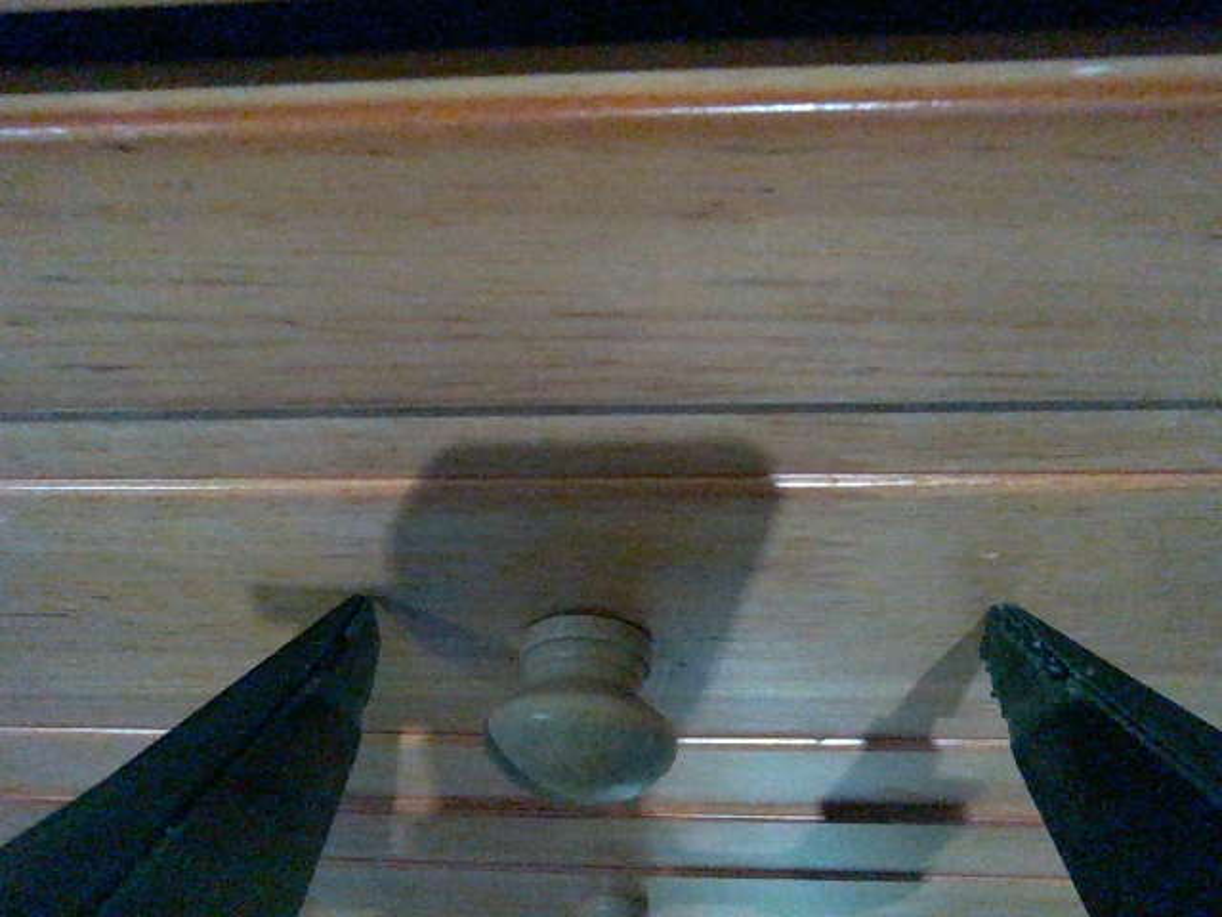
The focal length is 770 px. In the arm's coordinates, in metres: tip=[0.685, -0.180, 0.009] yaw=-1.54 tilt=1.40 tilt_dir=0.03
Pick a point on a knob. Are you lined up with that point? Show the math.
Knob: at (579, 723)
Spot straight below the gripper: (677, 629)
Error right in the picture ~ -0.012 m
Error up in the picture ~ -0.015 m
Picture right, in the arm's axes = (cos(yaw), sin(yaw)) = (cos(-1.54), sin(-1.54)) = (0.031, -1.000)
Picture up, in the arm's axes = (-sin(yaw), cos(yaw)) = (1.000, 0.031)
Move = error right * picture right + error up * picture up = -0.012 * (0.031, -1.000) + (-0.015) * (1.000, 0.031) = (-0.015, 0.012) m
Goal = tip + move = (0.685, -0.180) + (-0.015, 0.012) = (0.670, -0.168) m
Length of the move = sqrt((-0.015)**2 + 0.012**2) = 0.019 m
Lined up (within 0.02 m)? 0.019 < 0.02, so yes
